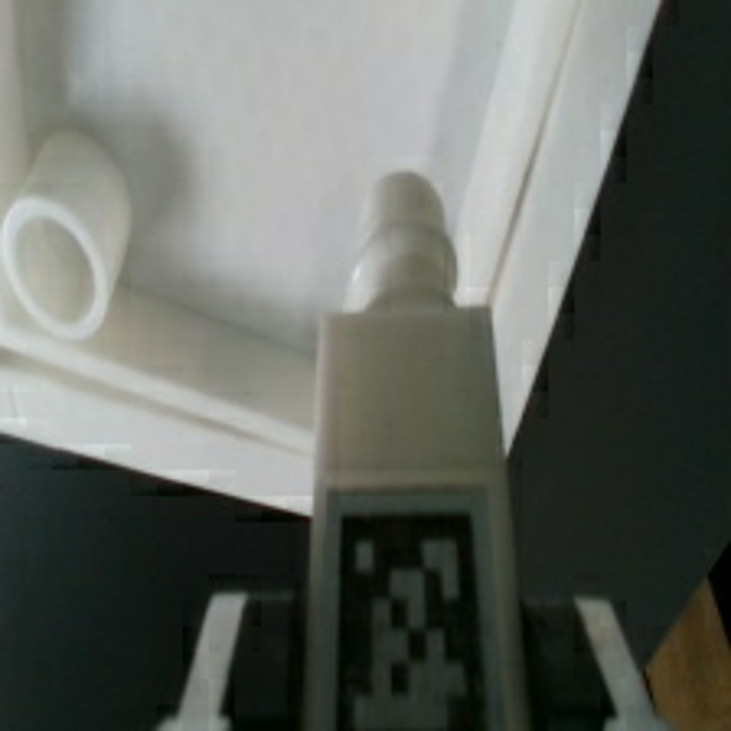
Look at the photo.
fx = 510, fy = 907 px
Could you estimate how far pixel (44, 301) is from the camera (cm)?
Roughly 18.3 centimetres.
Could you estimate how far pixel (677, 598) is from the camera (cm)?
Roughly 29.6 centimetres.
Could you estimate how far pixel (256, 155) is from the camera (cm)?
Roughly 18.6 centimetres.
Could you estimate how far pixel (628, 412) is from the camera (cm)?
Roughly 23.9 centimetres.
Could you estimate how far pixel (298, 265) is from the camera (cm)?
Roughly 20.4 centimetres.
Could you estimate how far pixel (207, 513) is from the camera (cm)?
Roughly 26.3 centimetres.
